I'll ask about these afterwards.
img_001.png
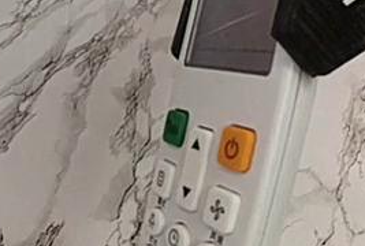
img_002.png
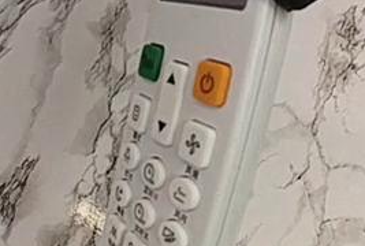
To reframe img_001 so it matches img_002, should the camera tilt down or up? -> down
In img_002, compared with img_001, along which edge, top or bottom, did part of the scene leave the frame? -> top
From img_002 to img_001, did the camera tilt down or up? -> up
